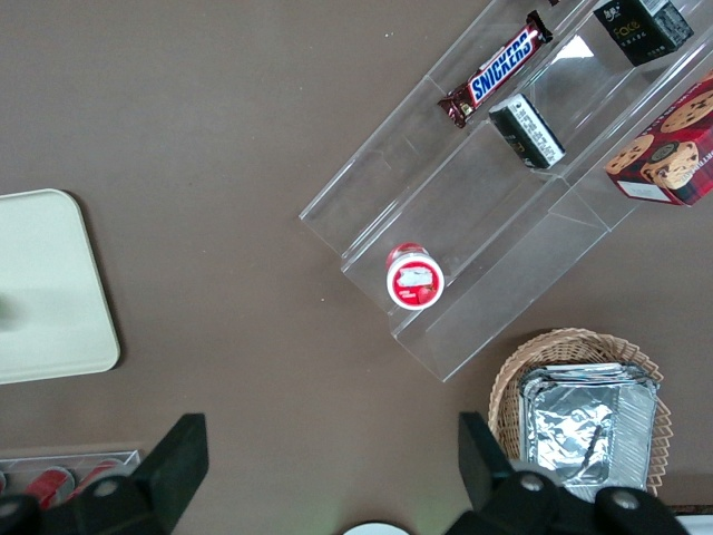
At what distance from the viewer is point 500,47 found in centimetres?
51.9

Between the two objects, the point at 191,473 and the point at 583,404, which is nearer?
the point at 191,473

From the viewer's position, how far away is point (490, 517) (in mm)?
80

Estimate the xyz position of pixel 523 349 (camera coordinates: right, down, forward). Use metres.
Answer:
(0.219, 0.110, 0.582)

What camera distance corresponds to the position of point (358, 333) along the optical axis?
0.61m

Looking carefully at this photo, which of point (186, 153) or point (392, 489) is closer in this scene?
point (186, 153)

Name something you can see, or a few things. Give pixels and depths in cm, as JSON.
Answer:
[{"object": "tray", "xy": [46, 290], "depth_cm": 60.4}]

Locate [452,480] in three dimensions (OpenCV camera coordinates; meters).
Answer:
(0.141, 0.330, 0.662)

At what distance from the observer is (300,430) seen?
0.65 meters

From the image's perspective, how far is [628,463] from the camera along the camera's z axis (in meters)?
0.57

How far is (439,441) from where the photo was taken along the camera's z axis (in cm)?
64.7

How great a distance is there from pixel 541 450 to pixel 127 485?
603 millimetres

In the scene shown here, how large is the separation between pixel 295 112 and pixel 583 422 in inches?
21.97

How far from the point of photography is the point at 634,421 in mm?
554

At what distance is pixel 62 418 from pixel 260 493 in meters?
0.32

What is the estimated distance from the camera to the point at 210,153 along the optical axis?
21.97 inches

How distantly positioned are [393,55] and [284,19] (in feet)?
0.46

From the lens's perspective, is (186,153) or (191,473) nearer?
(191,473)
